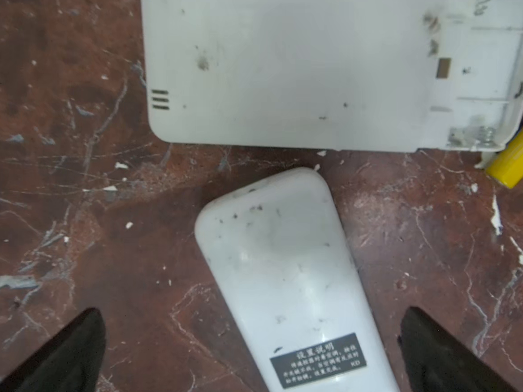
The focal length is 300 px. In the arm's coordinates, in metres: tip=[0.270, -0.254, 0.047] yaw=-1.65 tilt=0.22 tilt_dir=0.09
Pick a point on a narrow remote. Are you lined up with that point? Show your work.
Narrow remote: at (292, 282)
Going straight down, the gripper lands at: (251, 278)
Gap right in the image ≈ 0.015 m
Gap up in the image ≈ -0.002 m
Image right, in the arm's axes = (cos(yaw), sin(yaw)) = (cos(-1.65), sin(-1.65)) = (-0.079, -0.997)
Image up, in the arm's axes = (-sin(yaw), cos(yaw)) = (0.997, -0.079)
Move = gap right × image right + gap up × image up = 0.015 × (-0.079, -0.997) + (-0.002) × (0.997, -0.079) = (-0.003, -0.015) m
Goal = tip + move = (0.270, -0.254) + (-0.003, -0.015) = (0.267, -0.269) m
Distance to move = √((-0.003)² + (-0.015)²) = 0.015 m
Lined up (within 0.02 m)? 0.015 < 0.02, so yes
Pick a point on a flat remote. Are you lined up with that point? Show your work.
Flat remote: at (288, 58)
Going straight down, the gripper lands at: (251, 278)
Gap right in the image ≈ 0.012 m
Gap up in the image ≈ 0.076 m
Image right, in the arm's axes = (cos(yaw), sin(yaw)) = (cos(-1.65), sin(-1.65)) = (-0.079, -0.997)
Image up, in the arm's axes = (-sin(yaw), cos(yaw)) = (0.997, -0.079)
Move = gap right × image right + gap up × image up = 0.012 × (-0.079, -0.997) + 0.076 × (0.997, -0.079) = (0.075, -0.018) m
Goal = tip + move = (0.270, -0.254) + (0.075, -0.018) = (0.345, -0.272) m
Distance to move = √(0.075² + (-0.018)²) = 0.077 m
Lined up (within 0.02 m)? 0.077 ≥ 0.02, so no
